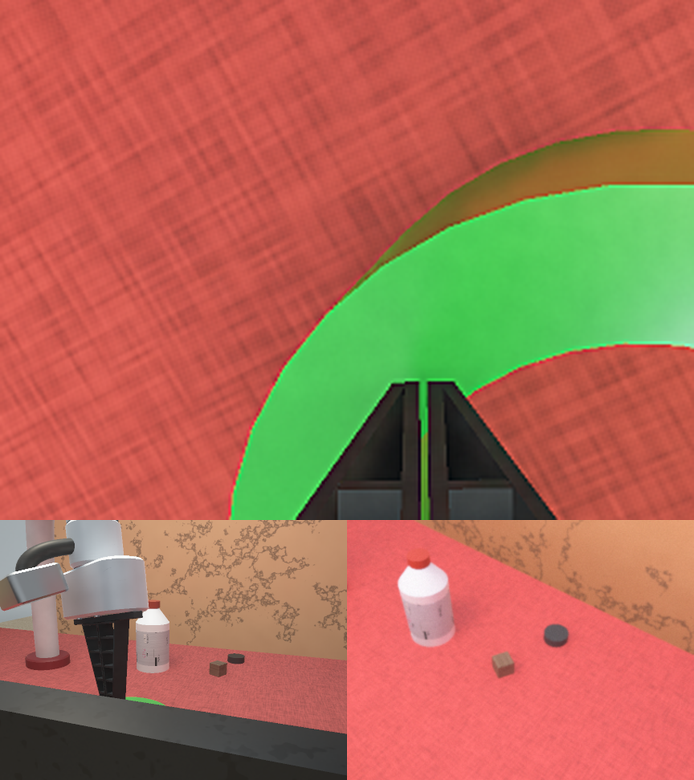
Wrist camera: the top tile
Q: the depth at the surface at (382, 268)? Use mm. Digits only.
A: 142
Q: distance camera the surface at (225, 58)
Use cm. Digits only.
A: 19.1
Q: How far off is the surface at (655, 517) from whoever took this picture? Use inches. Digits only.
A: 7.5
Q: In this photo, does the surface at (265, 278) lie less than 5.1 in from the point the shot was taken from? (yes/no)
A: No.
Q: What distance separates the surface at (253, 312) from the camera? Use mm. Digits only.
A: 201
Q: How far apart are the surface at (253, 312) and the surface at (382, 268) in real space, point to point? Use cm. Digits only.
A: 6.4
